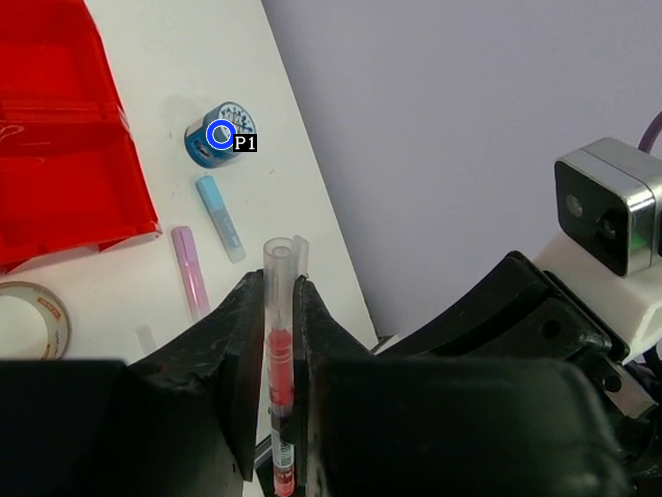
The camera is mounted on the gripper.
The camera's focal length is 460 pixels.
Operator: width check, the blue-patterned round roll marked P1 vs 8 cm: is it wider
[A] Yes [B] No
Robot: B
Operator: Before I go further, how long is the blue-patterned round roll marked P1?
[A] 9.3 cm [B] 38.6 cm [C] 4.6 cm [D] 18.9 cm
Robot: A
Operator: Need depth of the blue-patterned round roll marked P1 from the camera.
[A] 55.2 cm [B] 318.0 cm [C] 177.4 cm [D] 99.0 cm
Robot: A
